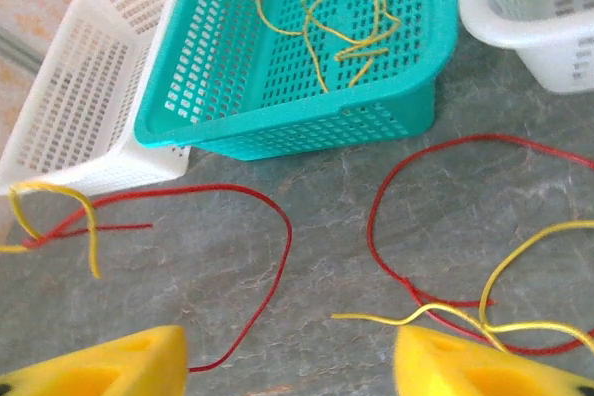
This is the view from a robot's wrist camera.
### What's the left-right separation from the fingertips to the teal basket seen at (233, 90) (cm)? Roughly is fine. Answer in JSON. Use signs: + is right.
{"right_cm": -6}

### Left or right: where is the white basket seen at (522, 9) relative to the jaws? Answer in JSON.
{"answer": "right"}

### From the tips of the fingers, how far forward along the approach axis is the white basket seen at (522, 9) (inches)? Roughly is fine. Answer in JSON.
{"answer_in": 9}

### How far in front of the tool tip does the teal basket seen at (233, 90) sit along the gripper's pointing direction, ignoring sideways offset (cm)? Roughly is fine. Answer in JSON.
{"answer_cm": 35}

